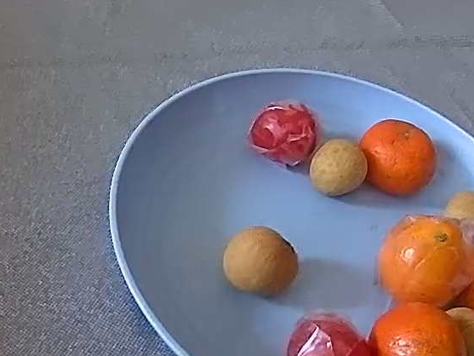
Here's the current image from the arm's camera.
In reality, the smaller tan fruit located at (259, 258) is 29 millimetres wide.
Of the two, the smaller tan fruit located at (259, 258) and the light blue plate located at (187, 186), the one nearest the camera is the smaller tan fruit.
